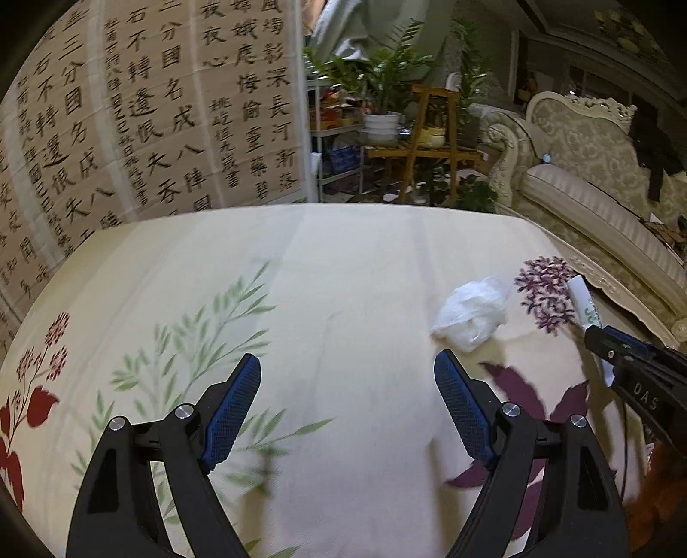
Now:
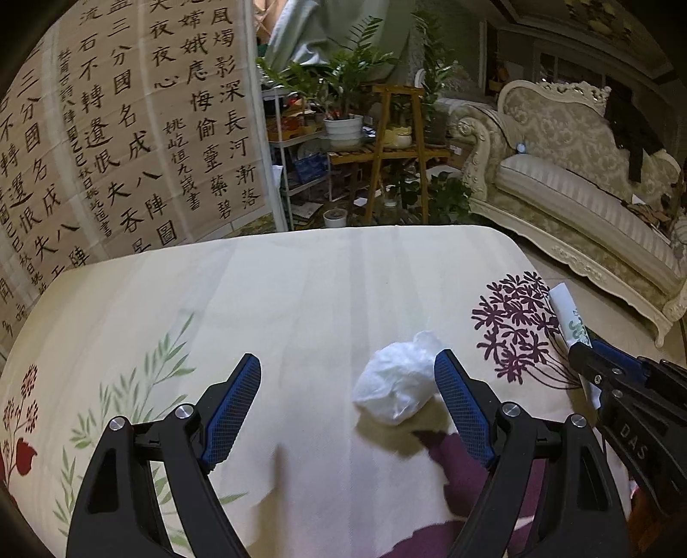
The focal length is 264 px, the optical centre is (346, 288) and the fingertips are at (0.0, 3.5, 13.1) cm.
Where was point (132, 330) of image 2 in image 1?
[197, 275]
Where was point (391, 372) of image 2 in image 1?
[471, 301]
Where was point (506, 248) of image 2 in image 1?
[539, 238]
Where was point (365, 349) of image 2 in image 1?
[435, 296]
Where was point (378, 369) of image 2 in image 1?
[460, 300]
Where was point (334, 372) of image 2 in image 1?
[413, 313]
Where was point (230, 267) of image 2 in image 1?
[302, 225]
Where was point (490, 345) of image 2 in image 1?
[530, 304]
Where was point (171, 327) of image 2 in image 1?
[244, 272]
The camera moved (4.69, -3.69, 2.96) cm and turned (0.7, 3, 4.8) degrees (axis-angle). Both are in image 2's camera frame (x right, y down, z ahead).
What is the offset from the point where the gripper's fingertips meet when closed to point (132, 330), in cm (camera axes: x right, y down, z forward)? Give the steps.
In image 1: (197, 275)
Lens distortion: too large to triangulate
Depth by eye ≈ 18.6 cm
Right of the camera ≈ -20.2 cm
Down from the camera ≈ 3.9 cm
Offset = (right, down, depth) - fingertips = (-20.2, 3.9, 18.6) - (0.0, 3.5, 13.1) = (-20.2, 0.4, 5.5) cm
Between the fingers? no
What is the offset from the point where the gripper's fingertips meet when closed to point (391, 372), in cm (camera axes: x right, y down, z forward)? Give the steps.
In image 1: (471, 301)
Lens distortion: small
Corrected for the turn = (471, 301) rotated by (-0.7, -3, -4.8) degrees = (455, 294)
Disparity in y = 294 - 372 = -78 px
Pixels from centre = 294 - 288 = 6 px
Depth = (focal length · move down - pixels from centre · move ahead) / disparity = (264 · (-3.69) - 6 · 2.96) / (-78) = (-974.16 - 17.76) / (-78) = -991.92 / (-78) = 12.7 cm
Right of the camera ≈ 2.2 cm
Down from the camera ≈ 4.2 cm
Offset = (right, down, depth) - fingertips = (2.2, 4.2, 12.7) - (0.0, 3.5, 13.1) = (2.2, 0.7, -0.4) cm
Between the fingers? maybe
